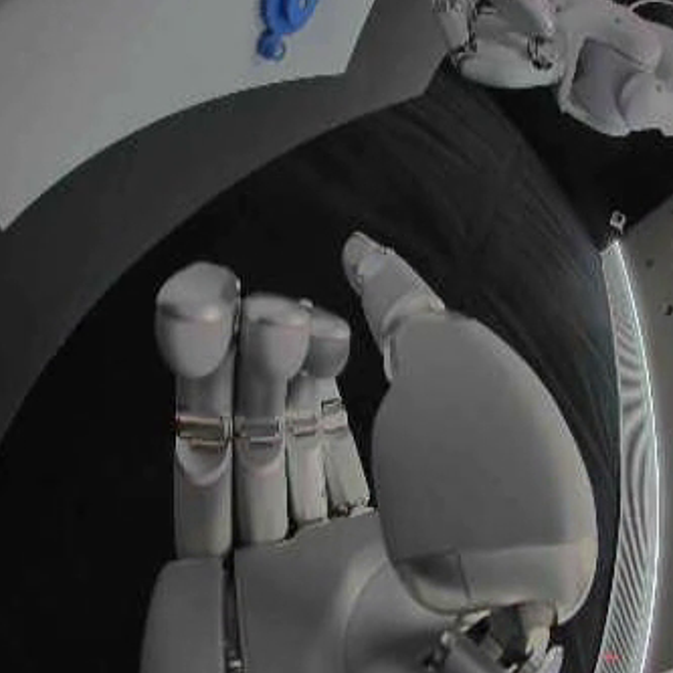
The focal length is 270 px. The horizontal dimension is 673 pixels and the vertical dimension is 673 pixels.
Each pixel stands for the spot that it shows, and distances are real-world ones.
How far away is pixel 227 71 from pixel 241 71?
0.63 inches

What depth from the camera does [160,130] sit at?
7.03 inches

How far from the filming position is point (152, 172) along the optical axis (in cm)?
19.9

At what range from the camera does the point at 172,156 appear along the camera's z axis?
0.686 ft

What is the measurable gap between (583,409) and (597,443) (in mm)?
210

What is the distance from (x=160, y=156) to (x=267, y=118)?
14.5 cm

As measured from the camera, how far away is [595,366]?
1159mm

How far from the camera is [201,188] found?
269 mm

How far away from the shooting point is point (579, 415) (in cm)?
95.7

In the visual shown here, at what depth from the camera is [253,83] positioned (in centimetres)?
21.5

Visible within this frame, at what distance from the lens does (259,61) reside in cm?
20.1

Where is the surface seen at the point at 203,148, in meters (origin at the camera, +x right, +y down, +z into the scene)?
(-0.138, -0.152, 0.236)

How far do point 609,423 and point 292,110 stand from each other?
1.97 m

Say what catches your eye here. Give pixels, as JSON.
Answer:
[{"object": "board", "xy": [120, 73]}]

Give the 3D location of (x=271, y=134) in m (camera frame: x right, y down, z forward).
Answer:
(-0.089, -0.211, 0.317)
